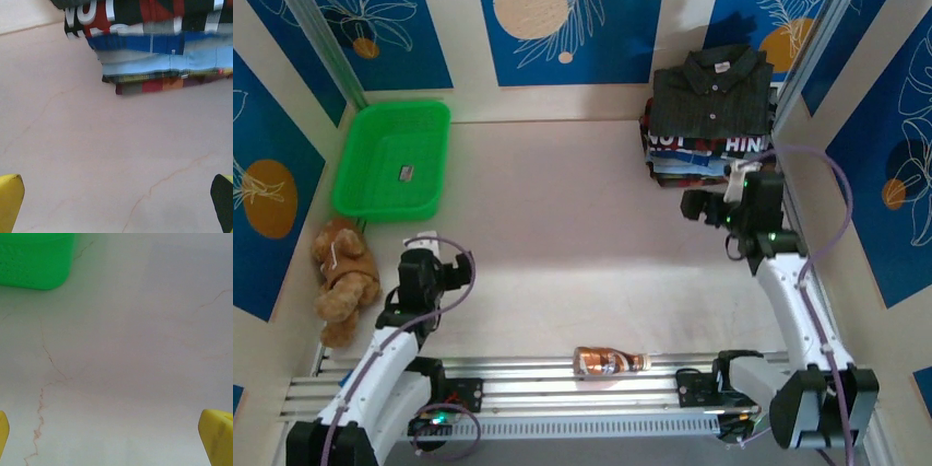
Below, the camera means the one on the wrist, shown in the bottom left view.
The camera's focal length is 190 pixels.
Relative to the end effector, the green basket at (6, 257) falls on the left.
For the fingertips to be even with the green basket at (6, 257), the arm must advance 0.129 m.
